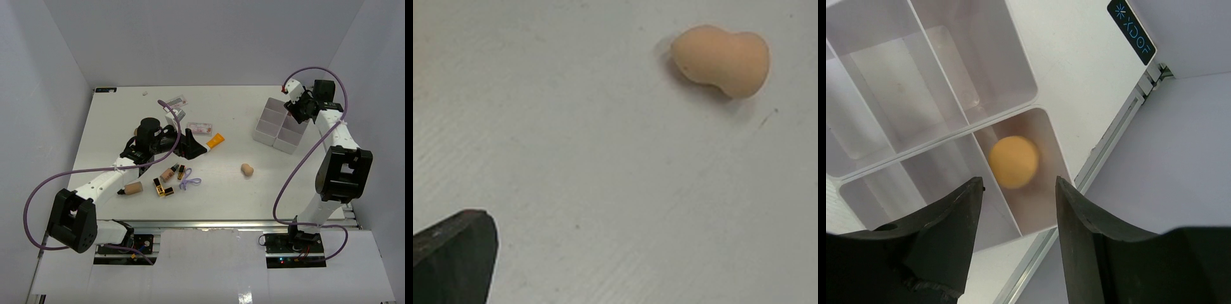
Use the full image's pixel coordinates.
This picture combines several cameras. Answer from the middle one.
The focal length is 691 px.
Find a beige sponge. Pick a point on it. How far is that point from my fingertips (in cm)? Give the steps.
Where the fingertips would meet: pixel (678, 228), depth ≈ 14.9 cm
Beige sponge: pixel (720, 60), depth ≈ 38.4 cm
Forward = object depth - fingertip depth = 38.4 - 14.9 = 23.5 cm
Right of the fingertips ≈ 1.5 cm
Down from the fingertips ≈ -6.7 cm
Straight-line distance = √(forward² + right² + down²) = √(23.5² + 1.5² + (-6.7)²) = 24.5 cm
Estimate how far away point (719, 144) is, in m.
0.402
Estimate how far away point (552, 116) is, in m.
0.352
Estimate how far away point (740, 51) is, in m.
0.386
